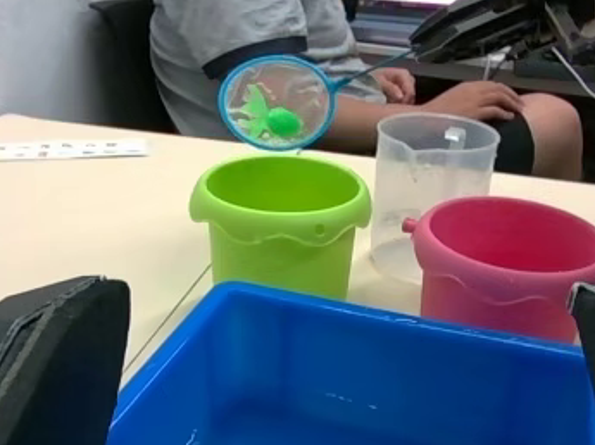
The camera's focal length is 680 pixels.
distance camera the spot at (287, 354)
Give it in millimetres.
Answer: 346 millimetres.
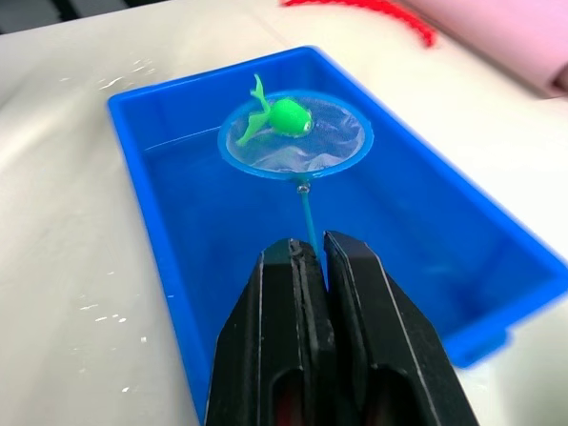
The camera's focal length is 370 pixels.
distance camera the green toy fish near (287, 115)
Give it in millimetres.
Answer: 194 millimetres.
